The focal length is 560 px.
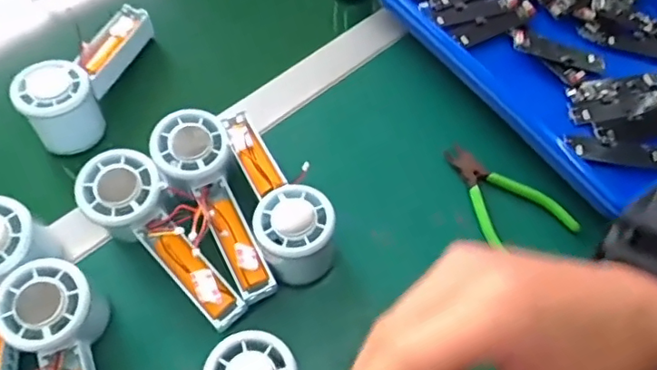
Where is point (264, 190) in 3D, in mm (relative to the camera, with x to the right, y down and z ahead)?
(-49, 5, 436)

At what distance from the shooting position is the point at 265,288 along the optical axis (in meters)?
0.41

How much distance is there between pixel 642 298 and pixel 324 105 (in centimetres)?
32.5

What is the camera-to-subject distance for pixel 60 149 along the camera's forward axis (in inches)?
19.21

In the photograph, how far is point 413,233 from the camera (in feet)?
1.50

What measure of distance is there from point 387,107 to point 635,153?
221 millimetres

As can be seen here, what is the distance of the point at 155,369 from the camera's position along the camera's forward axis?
0.41 m

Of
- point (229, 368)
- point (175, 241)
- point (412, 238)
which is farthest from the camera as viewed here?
point (412, 238)

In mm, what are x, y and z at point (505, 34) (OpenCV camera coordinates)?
(171, -144, 526)

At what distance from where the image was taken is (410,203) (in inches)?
18.68

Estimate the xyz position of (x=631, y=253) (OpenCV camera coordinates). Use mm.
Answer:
(154, 35, 277)

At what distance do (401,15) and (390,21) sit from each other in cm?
1.6

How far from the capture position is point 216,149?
16.72 inches

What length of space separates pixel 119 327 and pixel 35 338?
0.219 ft

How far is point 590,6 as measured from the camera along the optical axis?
0.53 metres

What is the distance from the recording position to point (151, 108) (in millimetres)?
577

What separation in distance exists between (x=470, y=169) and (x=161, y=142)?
255mm

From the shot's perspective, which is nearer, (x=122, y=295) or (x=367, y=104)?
(x=122, y=295)

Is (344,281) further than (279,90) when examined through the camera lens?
No

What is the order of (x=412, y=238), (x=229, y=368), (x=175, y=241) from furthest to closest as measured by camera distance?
(x=412, y=238) → (x=175, y=241) → (x=229, y=368)

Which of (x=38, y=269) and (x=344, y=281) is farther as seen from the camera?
(x=344, y=281)

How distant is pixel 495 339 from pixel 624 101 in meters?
0.39

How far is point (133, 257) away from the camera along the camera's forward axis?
1.448 ft
